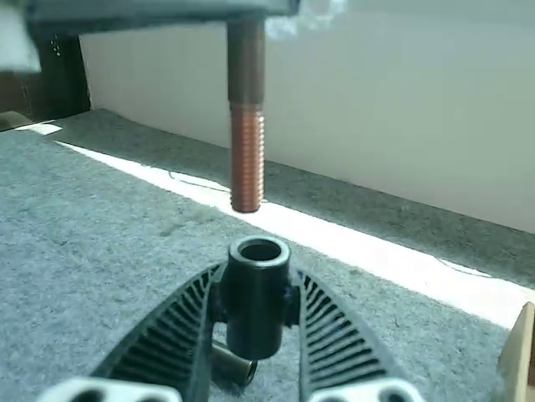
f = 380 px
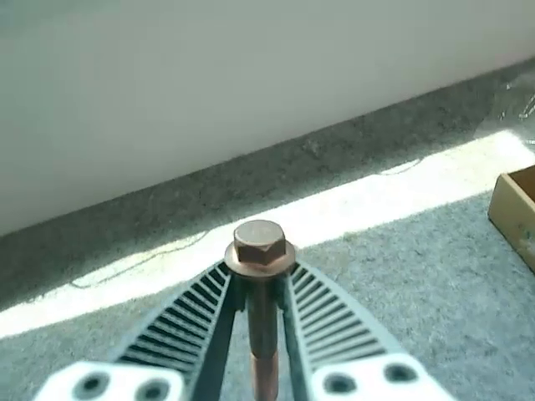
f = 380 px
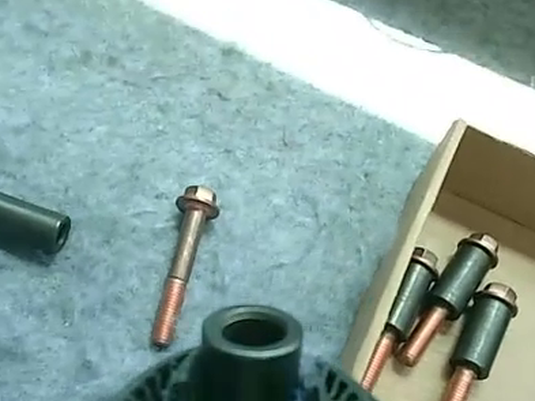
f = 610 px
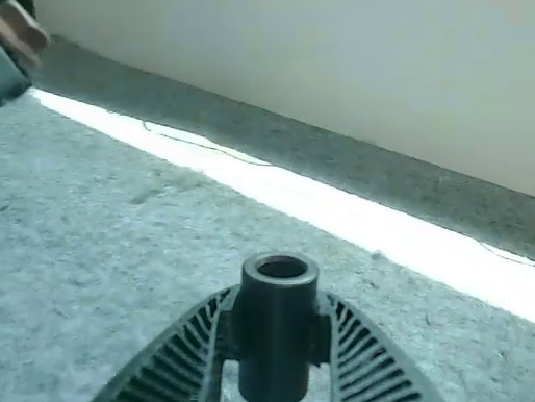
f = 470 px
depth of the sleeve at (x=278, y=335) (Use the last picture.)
0.111 m
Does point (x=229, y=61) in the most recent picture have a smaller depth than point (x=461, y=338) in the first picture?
no
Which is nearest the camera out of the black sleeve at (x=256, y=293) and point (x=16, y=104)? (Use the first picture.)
the black sleeve at (x=256, y=293)
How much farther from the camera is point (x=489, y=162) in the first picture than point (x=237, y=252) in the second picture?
0.313 m
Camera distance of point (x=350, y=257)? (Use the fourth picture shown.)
0.340 m
